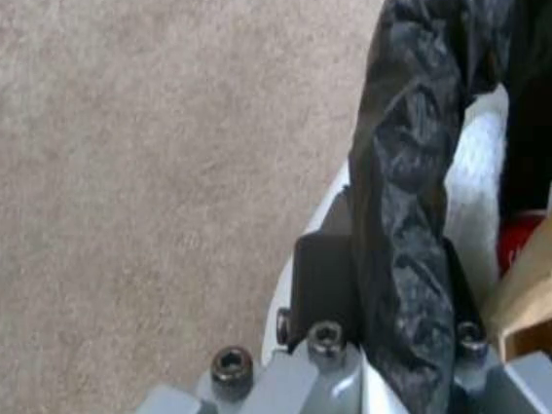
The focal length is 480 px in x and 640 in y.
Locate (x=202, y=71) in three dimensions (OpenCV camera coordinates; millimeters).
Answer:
(-68, -97, 468)

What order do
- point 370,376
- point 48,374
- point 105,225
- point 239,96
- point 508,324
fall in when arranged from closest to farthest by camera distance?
point 370,376
point 508,324
point 48,374
point 105,225
point 239,96

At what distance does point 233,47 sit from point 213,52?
21 mm

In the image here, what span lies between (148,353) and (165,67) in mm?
200

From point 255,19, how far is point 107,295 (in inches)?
10.25

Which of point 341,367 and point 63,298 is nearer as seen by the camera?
point 341,367

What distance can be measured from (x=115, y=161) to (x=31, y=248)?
8.2 centimetres

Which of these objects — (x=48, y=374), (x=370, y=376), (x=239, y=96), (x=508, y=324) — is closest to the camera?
(x=370, y=376)

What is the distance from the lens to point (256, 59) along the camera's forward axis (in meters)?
0.491

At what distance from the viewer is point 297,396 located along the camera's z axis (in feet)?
0.253

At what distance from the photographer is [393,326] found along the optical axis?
0.086 m

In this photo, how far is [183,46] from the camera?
0.471 meters

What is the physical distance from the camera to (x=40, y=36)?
0.432 m

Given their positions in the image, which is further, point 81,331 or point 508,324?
point 81,331

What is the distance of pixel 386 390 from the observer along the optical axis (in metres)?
0.085

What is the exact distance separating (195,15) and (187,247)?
18.7 cm

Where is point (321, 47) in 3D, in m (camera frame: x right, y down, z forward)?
(0.051, -0.131, 0.524)

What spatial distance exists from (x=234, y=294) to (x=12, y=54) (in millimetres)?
236

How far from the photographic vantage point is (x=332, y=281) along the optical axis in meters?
0.107

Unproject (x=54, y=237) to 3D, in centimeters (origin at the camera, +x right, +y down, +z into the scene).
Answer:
(-16.7, 1.7, 38.0)

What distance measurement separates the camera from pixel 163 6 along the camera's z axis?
0.480 m

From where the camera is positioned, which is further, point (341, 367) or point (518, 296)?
point (518, 296)

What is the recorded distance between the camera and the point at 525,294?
12.5cm
